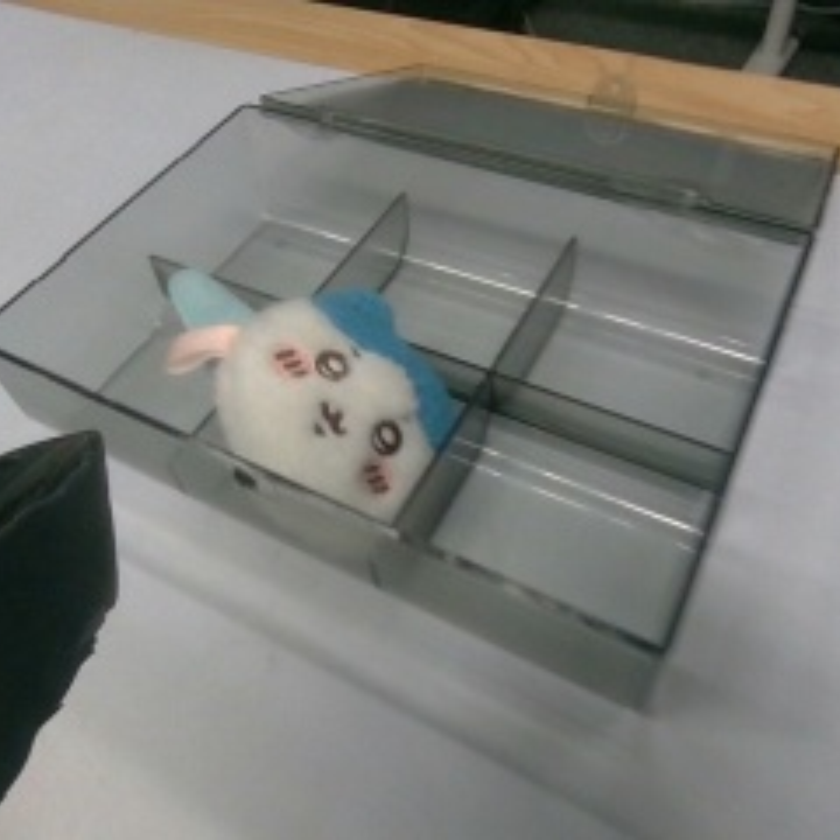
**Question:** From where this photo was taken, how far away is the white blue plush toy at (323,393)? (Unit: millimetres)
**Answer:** 177 mm

